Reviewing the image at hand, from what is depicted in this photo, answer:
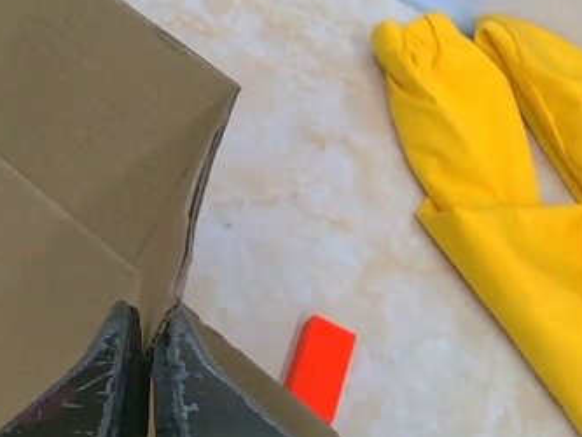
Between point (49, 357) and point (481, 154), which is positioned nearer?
point (49, 357)

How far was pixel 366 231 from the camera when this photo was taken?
43.9cm

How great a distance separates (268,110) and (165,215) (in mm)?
297

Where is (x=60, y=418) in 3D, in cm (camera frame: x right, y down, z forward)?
(-2.7, 2.3, 8.5)

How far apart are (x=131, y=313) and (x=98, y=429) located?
0.053m

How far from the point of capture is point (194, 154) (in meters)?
0.160

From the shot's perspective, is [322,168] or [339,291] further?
[322,168]

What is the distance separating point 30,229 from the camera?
18.1 centimetres

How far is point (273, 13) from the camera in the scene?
50.2 cm

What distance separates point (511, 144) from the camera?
0.496 metres

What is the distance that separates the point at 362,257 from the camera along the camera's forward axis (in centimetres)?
43.0

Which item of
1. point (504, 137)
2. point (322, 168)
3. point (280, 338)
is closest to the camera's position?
point (280, 338)

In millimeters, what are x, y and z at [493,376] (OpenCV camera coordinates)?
(105, 84, 423)

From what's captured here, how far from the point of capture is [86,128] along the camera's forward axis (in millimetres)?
165

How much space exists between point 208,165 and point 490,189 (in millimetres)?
327

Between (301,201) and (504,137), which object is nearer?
(301,201)

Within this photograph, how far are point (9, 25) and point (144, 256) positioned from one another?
0.060 meters

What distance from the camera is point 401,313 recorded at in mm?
421

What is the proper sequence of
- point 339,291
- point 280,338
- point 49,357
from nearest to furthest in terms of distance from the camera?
point 49,357 → point 280,338 → point 339,291

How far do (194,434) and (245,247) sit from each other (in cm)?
31.8

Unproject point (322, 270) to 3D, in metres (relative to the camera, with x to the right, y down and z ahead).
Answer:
(0.015, 0.028, 0.415)

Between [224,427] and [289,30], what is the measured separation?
1.434 ft

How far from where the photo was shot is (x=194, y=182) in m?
0.159
